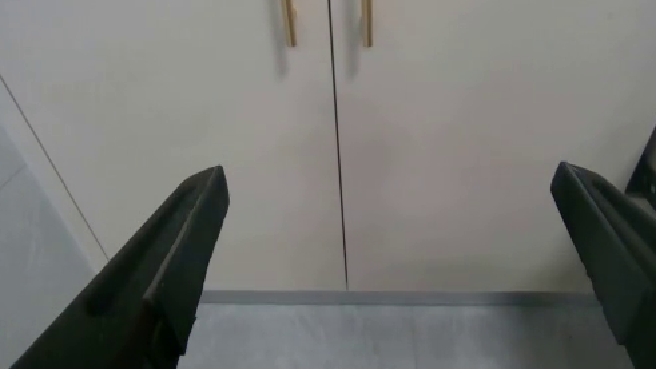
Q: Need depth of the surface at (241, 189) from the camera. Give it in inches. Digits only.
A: 25.9
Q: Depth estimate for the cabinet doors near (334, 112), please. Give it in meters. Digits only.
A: 0.571
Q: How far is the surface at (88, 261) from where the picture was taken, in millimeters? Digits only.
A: 770
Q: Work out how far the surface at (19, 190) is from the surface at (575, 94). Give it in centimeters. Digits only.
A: 74.8
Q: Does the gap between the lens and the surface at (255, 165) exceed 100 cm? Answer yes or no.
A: no
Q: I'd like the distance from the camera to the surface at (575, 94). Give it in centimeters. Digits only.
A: 52.8
